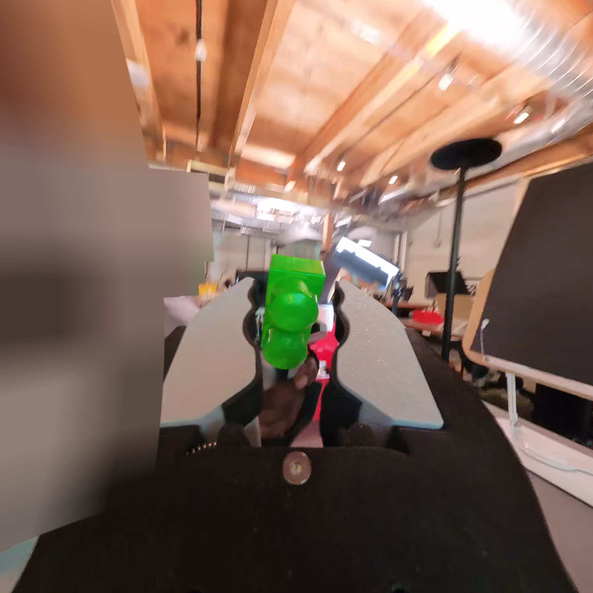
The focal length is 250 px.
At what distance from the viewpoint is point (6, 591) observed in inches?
7.09

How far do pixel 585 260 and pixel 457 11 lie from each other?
1970 mm

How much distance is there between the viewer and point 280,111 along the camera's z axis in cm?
368.7

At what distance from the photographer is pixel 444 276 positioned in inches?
78.94

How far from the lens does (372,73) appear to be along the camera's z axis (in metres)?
2.809

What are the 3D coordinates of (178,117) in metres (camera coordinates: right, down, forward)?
(-1.921, -2.914, 4.057)

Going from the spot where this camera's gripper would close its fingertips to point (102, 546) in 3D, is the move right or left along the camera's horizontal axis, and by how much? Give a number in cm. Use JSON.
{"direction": "left", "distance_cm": 3.1}

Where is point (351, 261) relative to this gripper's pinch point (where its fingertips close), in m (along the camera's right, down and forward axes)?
(0.225, -0.137, 0.879)

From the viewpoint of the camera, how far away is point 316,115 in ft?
12.221

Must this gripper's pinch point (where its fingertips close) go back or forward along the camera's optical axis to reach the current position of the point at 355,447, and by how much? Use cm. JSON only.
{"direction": "back", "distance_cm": 9.0}

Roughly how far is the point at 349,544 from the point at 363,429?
23 mm

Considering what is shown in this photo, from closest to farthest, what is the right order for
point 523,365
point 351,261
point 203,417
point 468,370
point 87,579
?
point 87,579 → point 203,417 → point 523,365 → point 351,261 → point 468,370

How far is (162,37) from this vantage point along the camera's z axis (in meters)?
2.672

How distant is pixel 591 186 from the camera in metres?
0.490

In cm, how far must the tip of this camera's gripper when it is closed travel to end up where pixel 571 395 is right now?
237.3

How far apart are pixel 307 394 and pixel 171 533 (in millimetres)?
234

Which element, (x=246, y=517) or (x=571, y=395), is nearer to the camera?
(x=246, y=517)

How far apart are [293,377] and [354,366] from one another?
0.565ft

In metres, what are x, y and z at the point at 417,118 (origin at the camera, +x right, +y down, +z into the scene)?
(1.756, -2.588, 3.622)

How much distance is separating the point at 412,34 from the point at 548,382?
3.167 meters

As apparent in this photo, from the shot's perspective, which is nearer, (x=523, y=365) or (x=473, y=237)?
(x=523, y=365)

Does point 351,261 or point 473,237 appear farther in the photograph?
point 473,237

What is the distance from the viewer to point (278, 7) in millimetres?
1925

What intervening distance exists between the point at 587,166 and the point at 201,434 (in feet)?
2.687

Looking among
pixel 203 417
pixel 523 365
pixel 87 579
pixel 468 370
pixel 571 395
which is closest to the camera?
pixel 87 579

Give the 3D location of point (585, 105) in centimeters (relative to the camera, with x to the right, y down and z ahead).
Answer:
(252.0, -166.3, 217.0)

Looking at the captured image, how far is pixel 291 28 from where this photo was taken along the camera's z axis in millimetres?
2443
